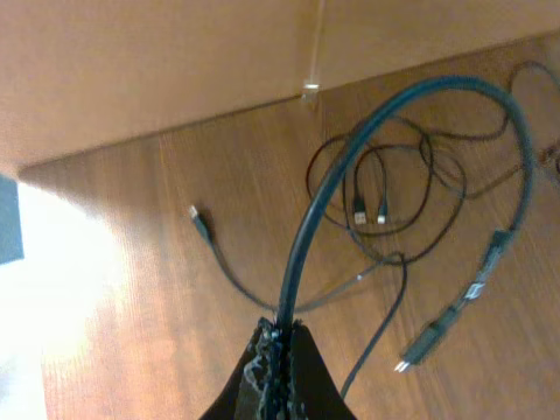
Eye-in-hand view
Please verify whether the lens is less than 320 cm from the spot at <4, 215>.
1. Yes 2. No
1
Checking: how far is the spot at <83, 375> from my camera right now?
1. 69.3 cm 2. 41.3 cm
2
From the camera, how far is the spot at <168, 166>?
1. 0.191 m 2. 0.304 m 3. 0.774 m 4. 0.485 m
4
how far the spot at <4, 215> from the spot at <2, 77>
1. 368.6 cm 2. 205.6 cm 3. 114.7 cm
3
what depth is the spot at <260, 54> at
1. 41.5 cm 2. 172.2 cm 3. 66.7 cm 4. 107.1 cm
1
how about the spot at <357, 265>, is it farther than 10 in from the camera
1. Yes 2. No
1
